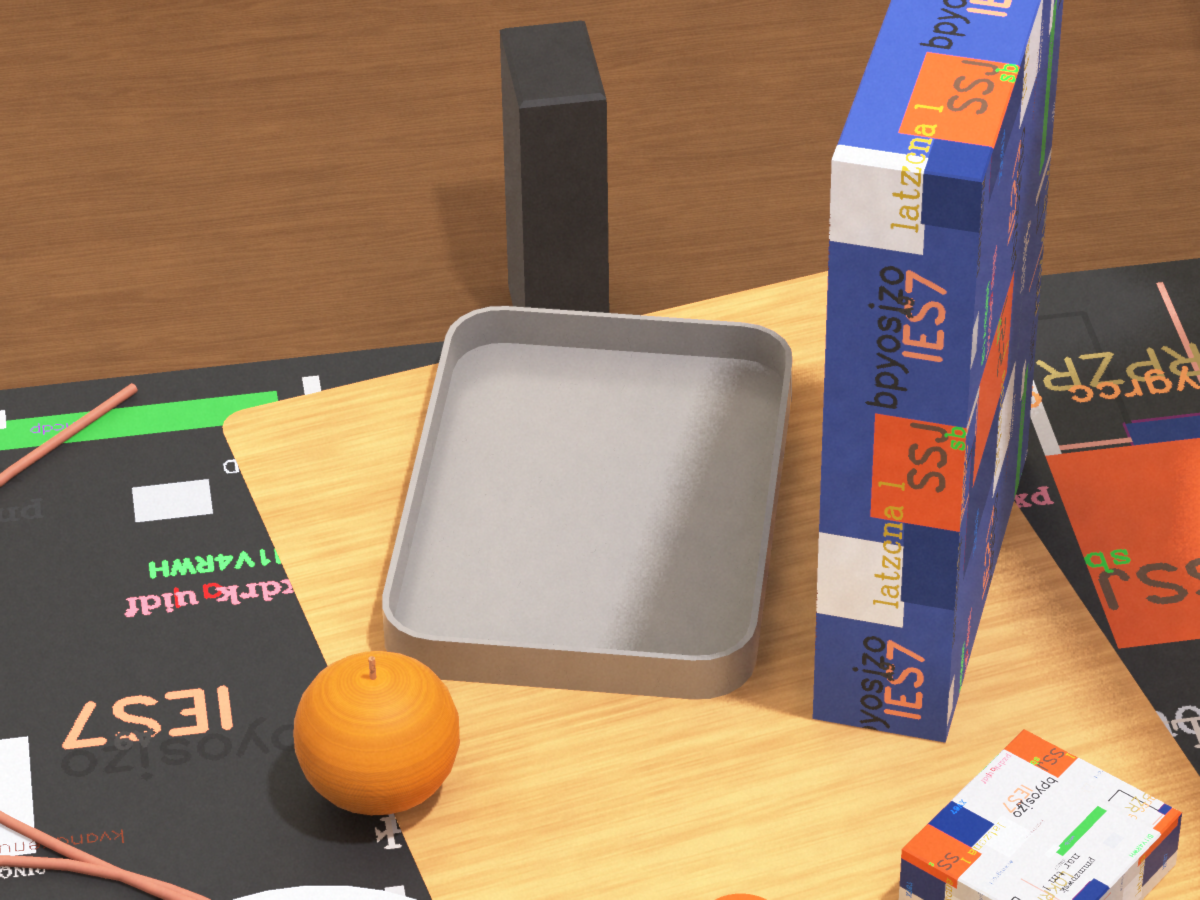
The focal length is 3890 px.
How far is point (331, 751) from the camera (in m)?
1.478
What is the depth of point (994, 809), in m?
1.471
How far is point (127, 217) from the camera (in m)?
3.351
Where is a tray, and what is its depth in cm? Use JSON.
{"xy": [593, 503], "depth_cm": 164.6}
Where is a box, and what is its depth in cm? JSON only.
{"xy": [929, 349], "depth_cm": 141.3}
